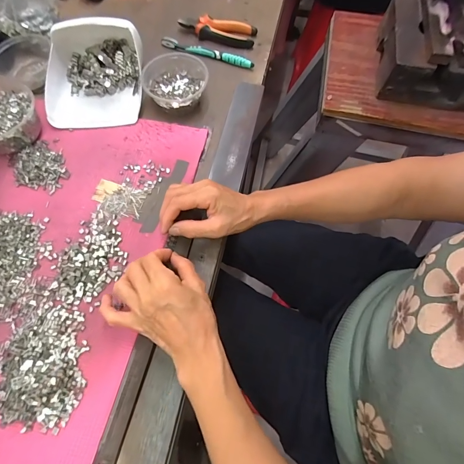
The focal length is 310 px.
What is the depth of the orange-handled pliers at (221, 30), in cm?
59.9
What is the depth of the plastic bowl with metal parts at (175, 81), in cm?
51.4
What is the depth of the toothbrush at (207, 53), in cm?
57.8
